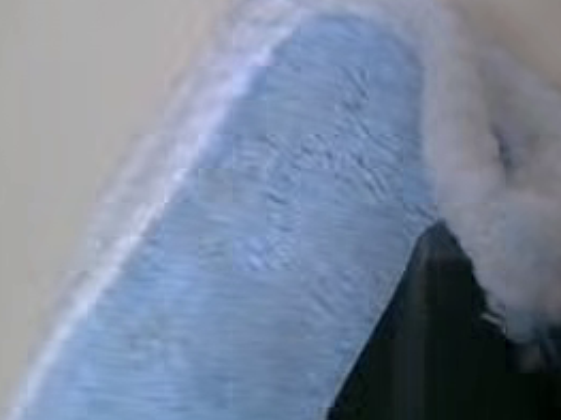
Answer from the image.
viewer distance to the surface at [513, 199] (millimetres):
72
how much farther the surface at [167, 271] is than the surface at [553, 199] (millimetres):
56
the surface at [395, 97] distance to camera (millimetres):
104
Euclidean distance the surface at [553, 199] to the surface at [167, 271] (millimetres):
70
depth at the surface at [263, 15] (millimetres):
113
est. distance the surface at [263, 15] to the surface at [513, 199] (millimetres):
53
